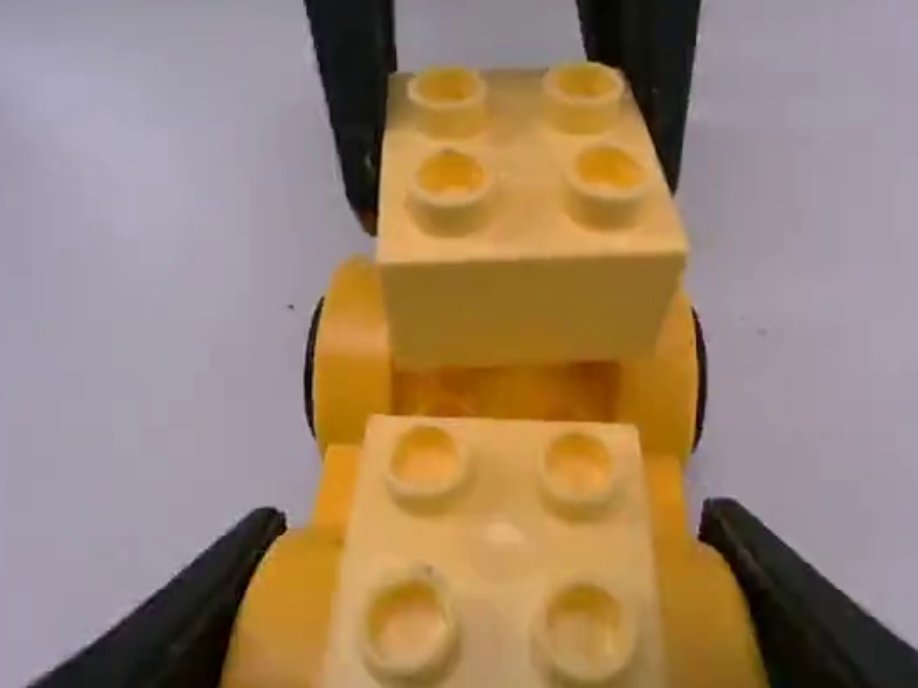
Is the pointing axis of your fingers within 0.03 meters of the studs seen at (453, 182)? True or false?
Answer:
false
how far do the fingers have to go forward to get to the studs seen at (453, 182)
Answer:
Still 0.5 centimeters.
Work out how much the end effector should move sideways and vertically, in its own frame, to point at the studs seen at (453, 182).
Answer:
It's 0.6 centimeters to the left and 5.1 centimeters up.
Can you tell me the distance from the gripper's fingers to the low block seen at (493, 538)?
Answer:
About 3.0 centimeters straight-line.
